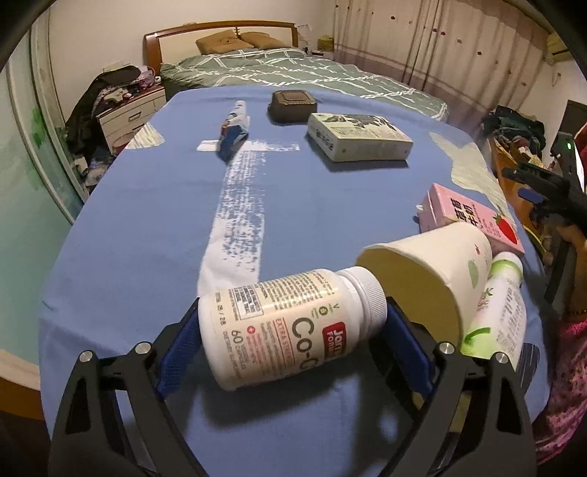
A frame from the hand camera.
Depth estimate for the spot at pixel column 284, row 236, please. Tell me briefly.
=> I'd say 167 millimetres.
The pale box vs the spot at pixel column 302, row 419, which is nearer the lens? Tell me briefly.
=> The spot at pixel column 302, row 419, I think.
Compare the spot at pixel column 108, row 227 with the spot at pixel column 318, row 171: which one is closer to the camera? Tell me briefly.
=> The nearer one is the spot at pixel column 108, row 227.
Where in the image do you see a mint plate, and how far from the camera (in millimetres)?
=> I'd need a view that shows the mint plate, and this one doesn't.
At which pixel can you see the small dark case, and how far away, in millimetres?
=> column 294, row 106, 272 millimetres
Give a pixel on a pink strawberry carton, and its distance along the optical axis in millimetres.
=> column 466, row 217, 147 millimetres
